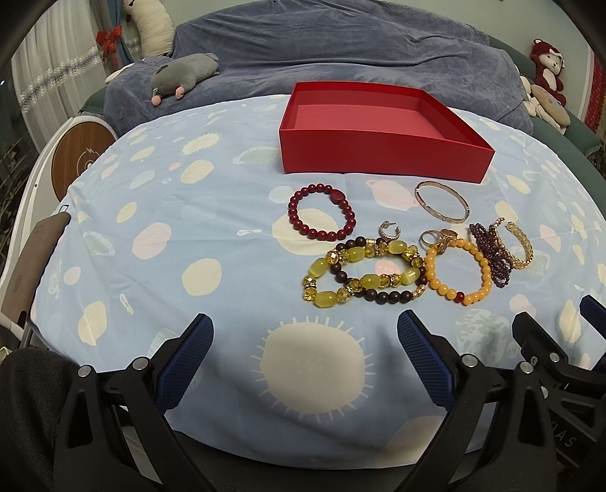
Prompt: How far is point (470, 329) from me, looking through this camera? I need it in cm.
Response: Roughly 12.3 centimetres.

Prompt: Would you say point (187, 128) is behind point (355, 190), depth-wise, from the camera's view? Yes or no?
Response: Yes.

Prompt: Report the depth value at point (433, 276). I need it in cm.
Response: Roughly 14.8 centimetres.

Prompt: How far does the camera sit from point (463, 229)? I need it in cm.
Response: Roughly 17.7 centimetres.

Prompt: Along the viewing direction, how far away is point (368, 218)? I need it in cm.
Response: Roughly 19.1 centimetres.

